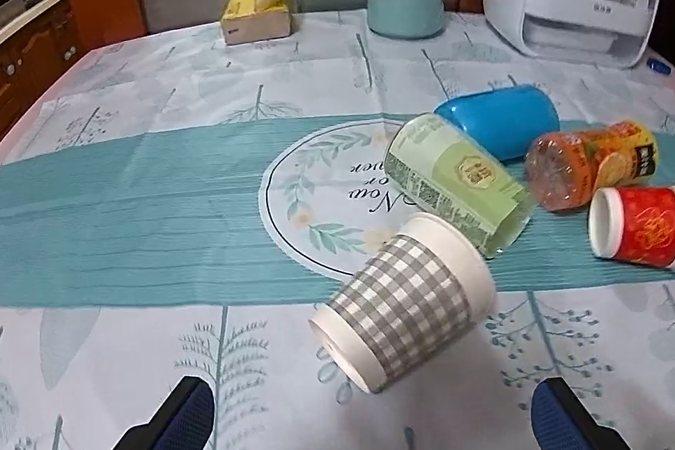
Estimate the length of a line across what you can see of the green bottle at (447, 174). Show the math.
Actual size ≈ 11.5 cm
Opposite edges: (396, 133), (520, 233)
Size in the image = sqrt((520 - 396)^2 + (233 - 133)^2) = 159 px
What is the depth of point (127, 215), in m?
0.332
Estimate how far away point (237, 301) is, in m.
0.279
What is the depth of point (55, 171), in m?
0.379
